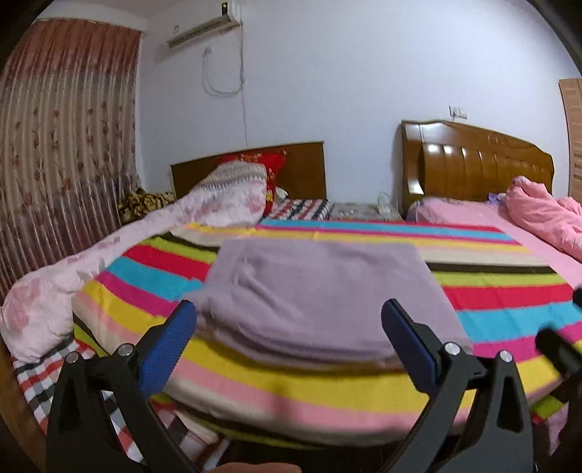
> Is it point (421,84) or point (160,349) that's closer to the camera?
point (160,349)
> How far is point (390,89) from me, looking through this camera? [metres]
1.30
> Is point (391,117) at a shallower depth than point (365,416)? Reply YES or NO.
NO
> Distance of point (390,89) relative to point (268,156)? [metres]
1.11
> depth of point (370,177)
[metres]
1.60
